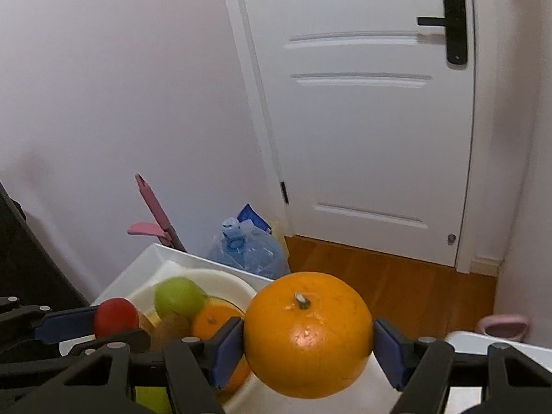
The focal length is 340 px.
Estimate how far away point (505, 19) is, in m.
0.657
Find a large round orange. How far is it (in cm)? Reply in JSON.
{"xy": [307, 335], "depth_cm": 11.3}
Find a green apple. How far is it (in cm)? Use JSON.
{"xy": [178, 298], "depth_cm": 32.6}
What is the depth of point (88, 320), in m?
0.175
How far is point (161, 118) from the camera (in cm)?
90.1
